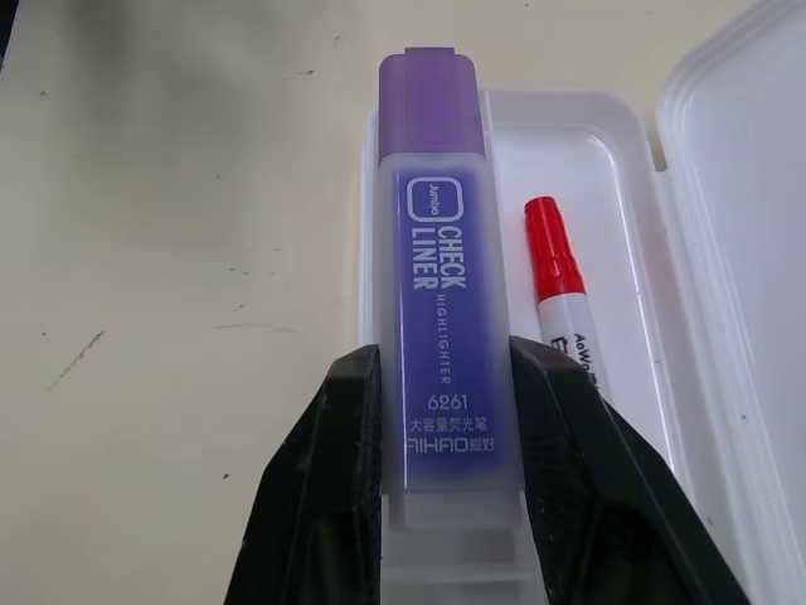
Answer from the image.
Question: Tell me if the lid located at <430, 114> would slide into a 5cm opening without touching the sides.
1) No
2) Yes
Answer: 2

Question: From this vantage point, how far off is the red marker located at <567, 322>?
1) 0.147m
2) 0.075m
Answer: 1

